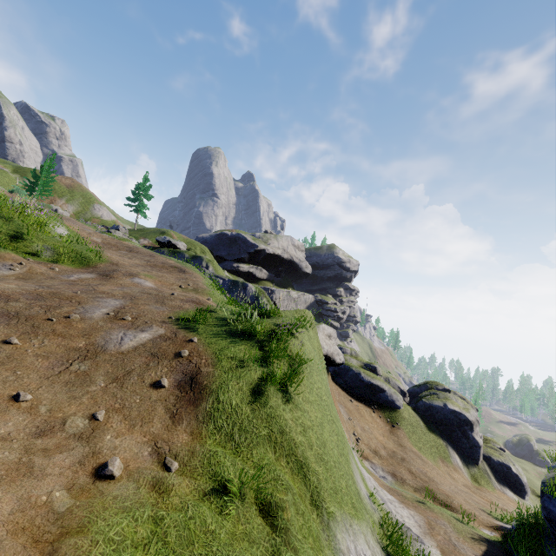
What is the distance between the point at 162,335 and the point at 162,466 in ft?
13.0

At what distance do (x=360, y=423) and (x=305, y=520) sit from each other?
1678 cm

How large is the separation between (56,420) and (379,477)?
1626cm

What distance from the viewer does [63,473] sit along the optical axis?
396 cm

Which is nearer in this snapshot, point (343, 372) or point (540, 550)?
point (540, 550)

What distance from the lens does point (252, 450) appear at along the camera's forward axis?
6.04 m

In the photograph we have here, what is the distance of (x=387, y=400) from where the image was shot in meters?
23.5

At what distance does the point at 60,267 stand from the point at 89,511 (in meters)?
14.4

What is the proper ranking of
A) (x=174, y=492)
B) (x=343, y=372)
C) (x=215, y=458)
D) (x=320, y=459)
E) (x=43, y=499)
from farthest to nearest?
(x=343, y=372)
(x=320, y=459)
(x=215, y=458)
(x=174, y=492)
(x=43, y=499)

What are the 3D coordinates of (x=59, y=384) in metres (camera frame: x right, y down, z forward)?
(-4.30, 2.09, 5.46)

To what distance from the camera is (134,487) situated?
413cm

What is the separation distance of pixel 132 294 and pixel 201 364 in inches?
244

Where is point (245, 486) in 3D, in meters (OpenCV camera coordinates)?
(-0.61, 3.87, 5.17)

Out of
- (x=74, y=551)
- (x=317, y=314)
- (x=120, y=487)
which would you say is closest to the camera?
(x=74, y=551)

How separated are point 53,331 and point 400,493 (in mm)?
15020

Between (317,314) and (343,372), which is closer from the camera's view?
(343,372)

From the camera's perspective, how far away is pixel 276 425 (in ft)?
22.2

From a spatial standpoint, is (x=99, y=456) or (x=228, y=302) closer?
(x=99, y=456)

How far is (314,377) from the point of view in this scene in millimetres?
10281

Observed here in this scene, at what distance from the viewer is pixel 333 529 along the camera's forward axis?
6074 mm

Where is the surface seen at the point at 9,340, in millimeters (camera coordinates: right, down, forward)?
(-5826, 1346, 6023)

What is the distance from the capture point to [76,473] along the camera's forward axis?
4.05m

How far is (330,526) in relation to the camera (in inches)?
239
